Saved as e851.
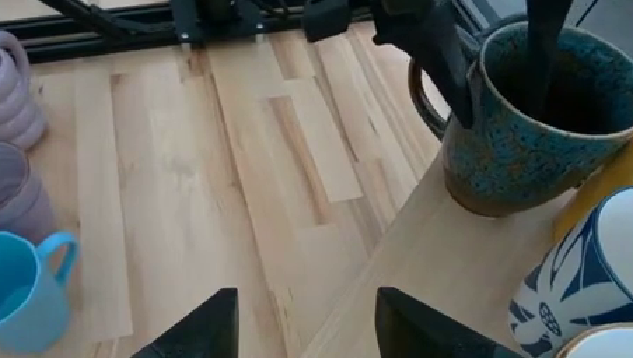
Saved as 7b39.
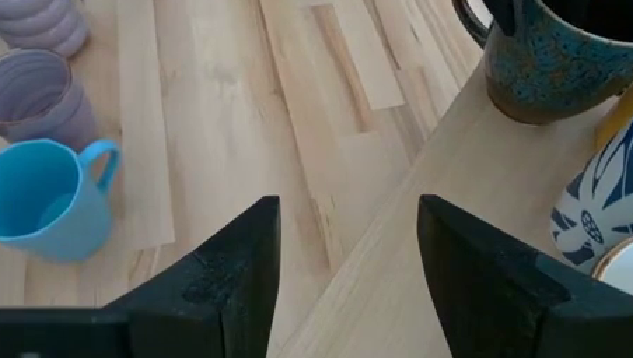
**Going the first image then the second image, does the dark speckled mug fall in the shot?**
no

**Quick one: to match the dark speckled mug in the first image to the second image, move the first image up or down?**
up

